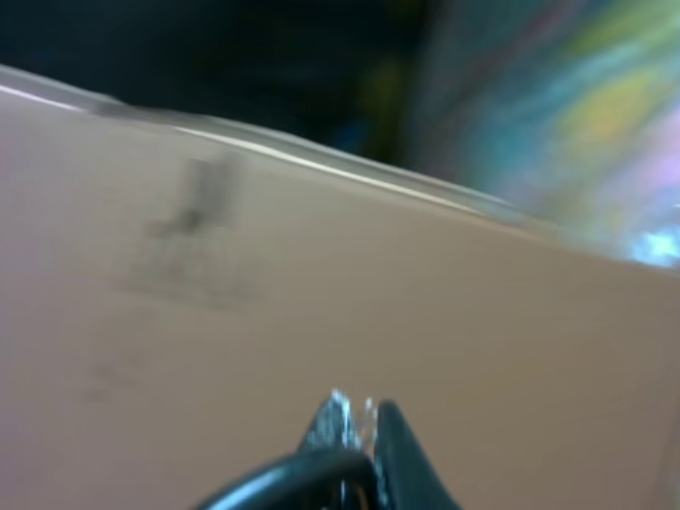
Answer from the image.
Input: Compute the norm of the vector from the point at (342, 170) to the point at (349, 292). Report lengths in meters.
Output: Approximately 0.114 m
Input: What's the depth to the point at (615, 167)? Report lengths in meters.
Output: Approximately 0.773 m
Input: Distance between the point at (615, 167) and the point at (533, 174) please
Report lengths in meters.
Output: Approximately 0.242 m
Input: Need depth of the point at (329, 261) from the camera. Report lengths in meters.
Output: Approximately 0.429 m
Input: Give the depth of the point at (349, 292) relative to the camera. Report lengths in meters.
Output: Approximately 0.435 m
